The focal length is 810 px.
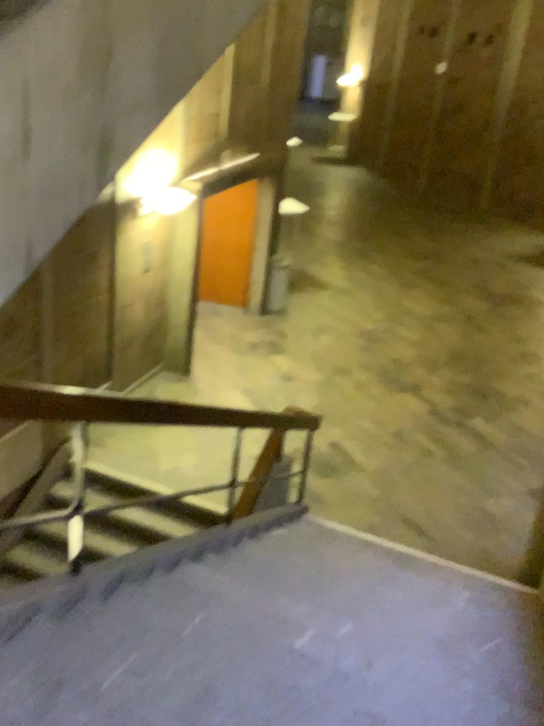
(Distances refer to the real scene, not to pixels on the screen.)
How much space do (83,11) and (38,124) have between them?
0.44 m

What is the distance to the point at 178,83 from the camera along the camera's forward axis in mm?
3478

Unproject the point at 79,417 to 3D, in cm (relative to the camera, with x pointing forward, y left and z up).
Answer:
(268, 64, -18)

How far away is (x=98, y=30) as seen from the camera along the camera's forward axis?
9.23ft

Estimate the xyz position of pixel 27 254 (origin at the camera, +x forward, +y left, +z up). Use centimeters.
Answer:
(275, 84, 37)

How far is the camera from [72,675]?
254cm

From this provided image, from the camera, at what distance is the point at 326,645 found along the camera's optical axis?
3539mm

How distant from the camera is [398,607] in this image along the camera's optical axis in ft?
14.8

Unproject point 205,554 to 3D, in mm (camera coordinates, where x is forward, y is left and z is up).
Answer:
(4451, 368, -1048)

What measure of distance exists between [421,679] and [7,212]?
249cm

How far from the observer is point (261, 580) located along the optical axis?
14.0ft

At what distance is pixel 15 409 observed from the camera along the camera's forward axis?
249 centimetres

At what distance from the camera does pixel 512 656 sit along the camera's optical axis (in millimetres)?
4217

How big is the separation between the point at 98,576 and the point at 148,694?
39.4 inches

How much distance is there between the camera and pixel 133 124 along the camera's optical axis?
3.20m
